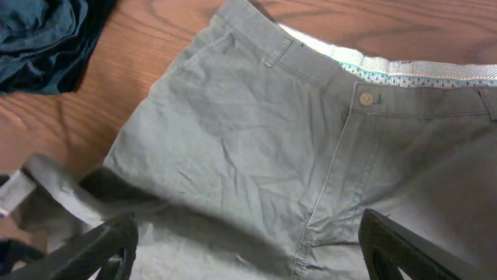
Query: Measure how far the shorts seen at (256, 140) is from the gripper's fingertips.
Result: 20.5 centimeters.
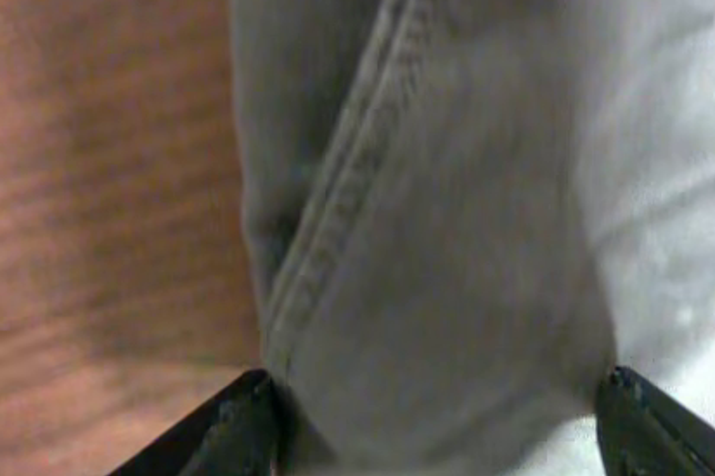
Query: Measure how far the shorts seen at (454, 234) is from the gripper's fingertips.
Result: 2.9 centimeters.
